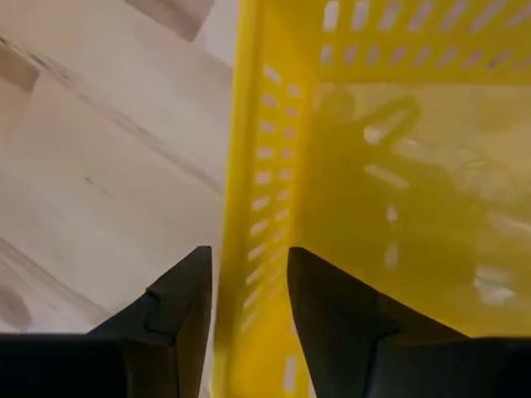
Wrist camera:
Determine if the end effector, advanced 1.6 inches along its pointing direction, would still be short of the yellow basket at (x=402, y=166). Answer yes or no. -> No.
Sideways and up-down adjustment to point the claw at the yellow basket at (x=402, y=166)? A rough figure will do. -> Right: 2 inches, then up: 1 inch.
